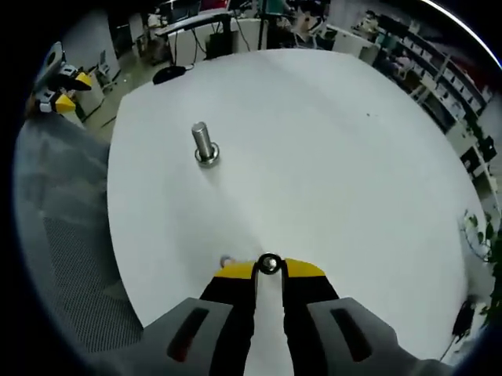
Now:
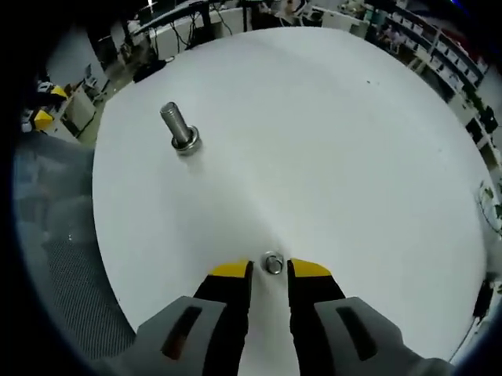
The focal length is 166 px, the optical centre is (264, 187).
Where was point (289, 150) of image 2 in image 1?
[291, 174]
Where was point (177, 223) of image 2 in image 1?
[195, 224]
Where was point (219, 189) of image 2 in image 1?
[233, 200]
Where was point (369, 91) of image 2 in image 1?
[368, 124]
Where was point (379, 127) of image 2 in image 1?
[370, 159]
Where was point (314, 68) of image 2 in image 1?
[322, 98]
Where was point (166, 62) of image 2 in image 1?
[186, 69]
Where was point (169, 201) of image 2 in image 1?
[189, 205]
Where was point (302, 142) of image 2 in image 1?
[303, 168]
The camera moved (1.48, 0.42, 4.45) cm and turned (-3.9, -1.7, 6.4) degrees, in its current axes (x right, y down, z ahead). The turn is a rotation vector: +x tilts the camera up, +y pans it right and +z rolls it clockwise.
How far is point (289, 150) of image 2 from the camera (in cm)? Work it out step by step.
Same point in image 1: (291, 174)
Lens distortion: small
Without the rotation = (291, 174) rotated by (3.9, 1.7, -6.4) degrees = (294, 159)
Disparity in y = 159 − 150 = 9 px, too small to triangulate
Depth by eye ≈ 18.8 cm
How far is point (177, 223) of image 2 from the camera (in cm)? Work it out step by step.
Same point in image 1: (195, 224)
Lens distortion: too large to triangulate
Depth by eye ≈ 15.5 cm
